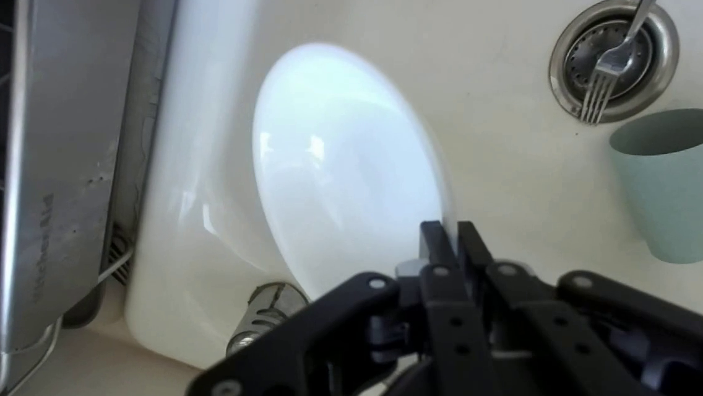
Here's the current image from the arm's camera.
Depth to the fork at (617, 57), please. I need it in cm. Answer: Approximately 41.5 centimetres.
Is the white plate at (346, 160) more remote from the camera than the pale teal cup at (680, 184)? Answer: no
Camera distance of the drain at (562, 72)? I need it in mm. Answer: 424 millimetres or so.
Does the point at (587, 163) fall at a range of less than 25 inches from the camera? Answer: yes
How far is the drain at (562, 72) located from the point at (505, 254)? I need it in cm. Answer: About 19.7 centimetres apart.
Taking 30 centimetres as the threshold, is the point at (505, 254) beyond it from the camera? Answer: yes
